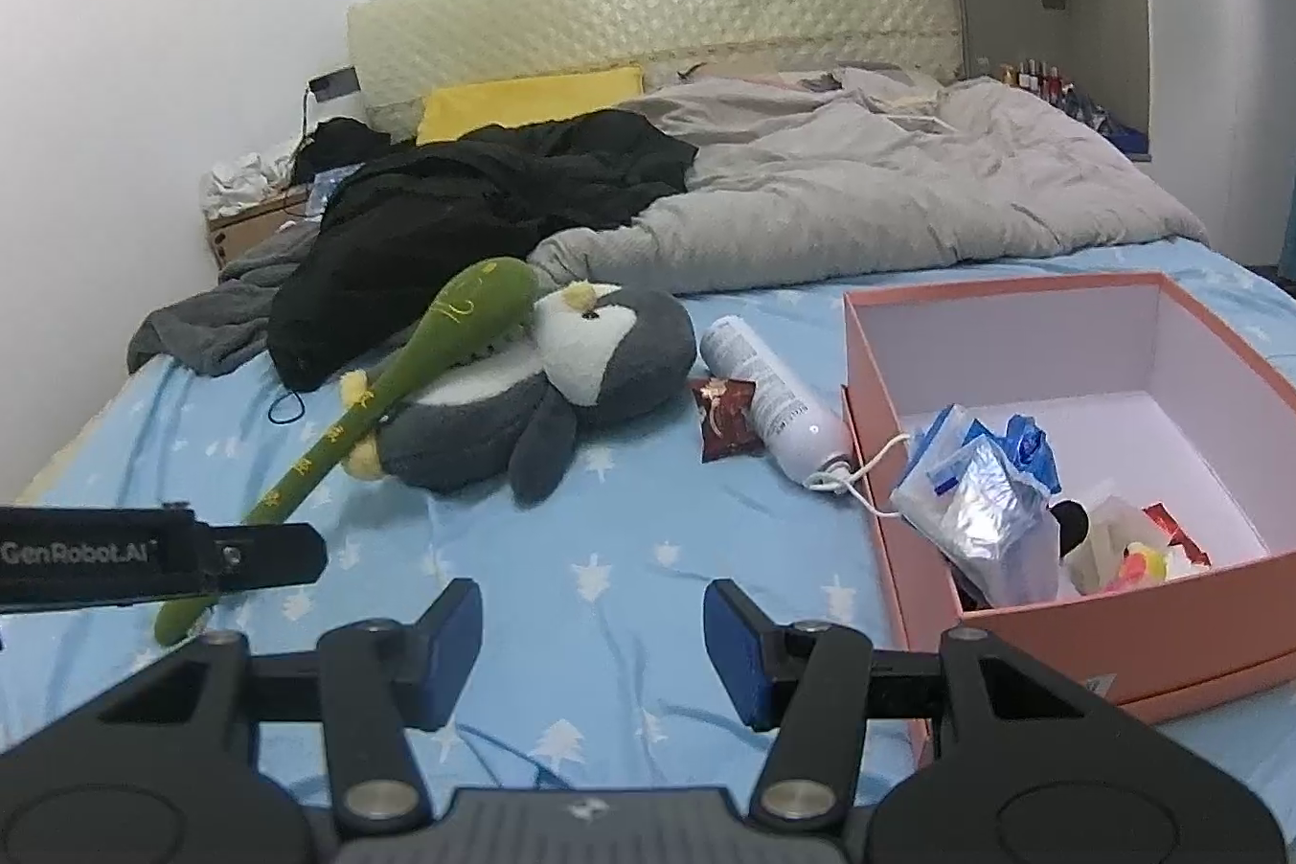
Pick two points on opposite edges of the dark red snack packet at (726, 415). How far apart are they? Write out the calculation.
Physical span ~ 6.1 cm
Edges: (720, 378), (734, 454)
Span in pixels = sqrt((734 - 720)**2 + (454 - 378)**2) = 77 px
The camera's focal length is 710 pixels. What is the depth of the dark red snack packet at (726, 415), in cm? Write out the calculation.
Depth = focal length * physical span / span in pixels = 710 * 6.1 / 77 = 56.2 cm
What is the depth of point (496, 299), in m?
0.567
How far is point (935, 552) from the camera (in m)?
0.284
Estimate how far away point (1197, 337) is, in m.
0.405
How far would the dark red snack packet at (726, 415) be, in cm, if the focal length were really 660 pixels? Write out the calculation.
Depth = focal length * physical span / span in pixels = 660 * 6.1 / 77 = 52.3 cm
